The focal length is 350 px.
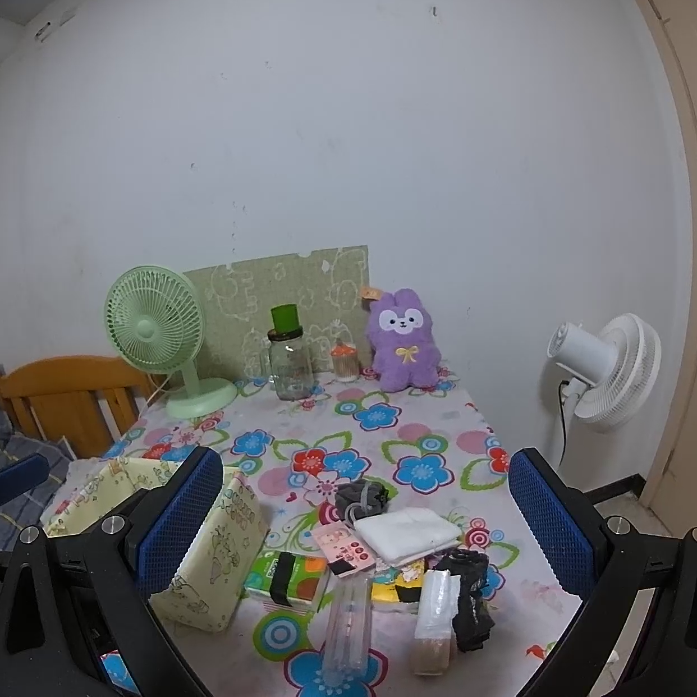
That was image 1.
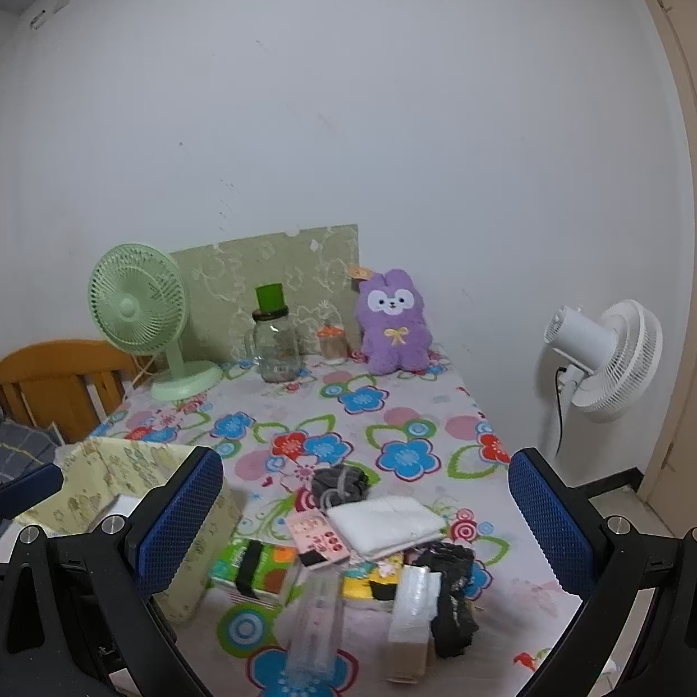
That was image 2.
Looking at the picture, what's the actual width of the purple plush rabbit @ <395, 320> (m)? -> Roughly 0.13 meters
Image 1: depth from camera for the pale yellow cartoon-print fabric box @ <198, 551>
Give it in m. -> Roughly 0.22 meters
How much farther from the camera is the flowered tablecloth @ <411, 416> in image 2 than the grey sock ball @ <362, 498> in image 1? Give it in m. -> 0.15 meters
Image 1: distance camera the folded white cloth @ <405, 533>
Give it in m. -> Roughly 0.30 meters
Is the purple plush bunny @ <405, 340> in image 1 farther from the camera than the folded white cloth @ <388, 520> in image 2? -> Yes
